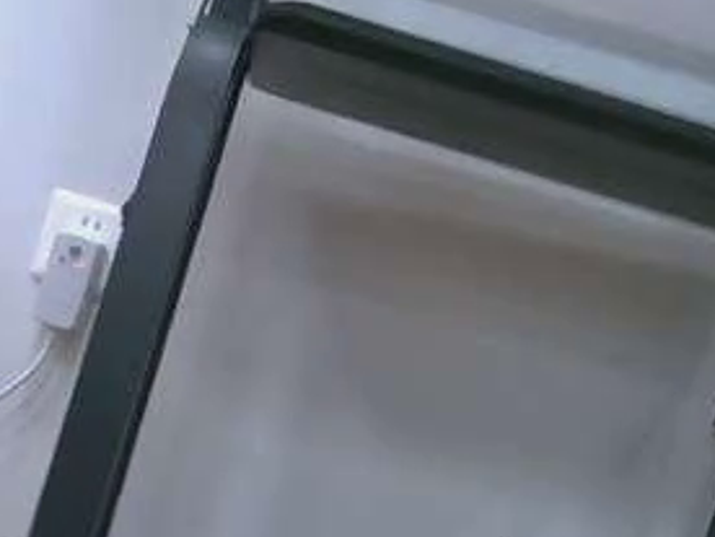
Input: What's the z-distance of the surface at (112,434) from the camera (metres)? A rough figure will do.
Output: 0.63 metres
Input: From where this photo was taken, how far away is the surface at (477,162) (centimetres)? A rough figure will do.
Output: 95 centimetres
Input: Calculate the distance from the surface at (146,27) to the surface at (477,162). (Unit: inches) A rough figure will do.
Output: 13 inches
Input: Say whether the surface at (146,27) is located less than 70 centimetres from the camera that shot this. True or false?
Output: false
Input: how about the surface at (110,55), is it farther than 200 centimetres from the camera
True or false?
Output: false
